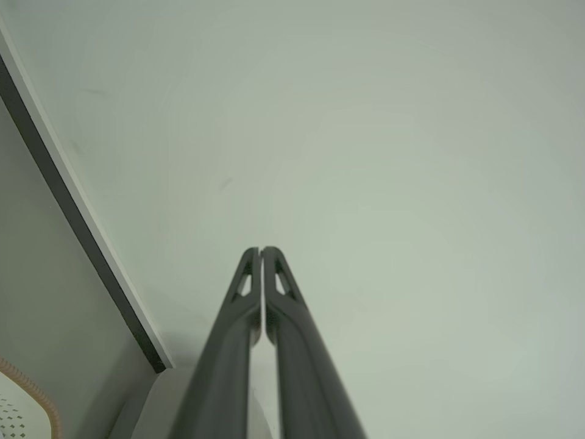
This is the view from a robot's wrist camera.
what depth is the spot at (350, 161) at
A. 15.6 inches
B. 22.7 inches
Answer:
B
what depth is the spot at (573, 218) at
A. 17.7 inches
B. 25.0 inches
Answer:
B
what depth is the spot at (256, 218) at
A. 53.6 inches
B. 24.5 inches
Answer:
B
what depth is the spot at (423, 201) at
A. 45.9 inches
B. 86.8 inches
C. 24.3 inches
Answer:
C
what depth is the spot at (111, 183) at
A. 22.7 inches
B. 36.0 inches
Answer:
A
